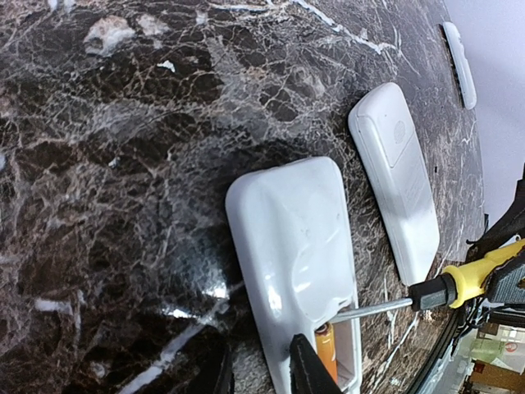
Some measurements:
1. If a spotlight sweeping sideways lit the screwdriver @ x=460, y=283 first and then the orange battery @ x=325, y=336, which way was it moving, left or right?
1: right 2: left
2
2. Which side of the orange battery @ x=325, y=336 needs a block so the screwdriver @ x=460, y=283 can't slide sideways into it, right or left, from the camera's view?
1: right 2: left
1
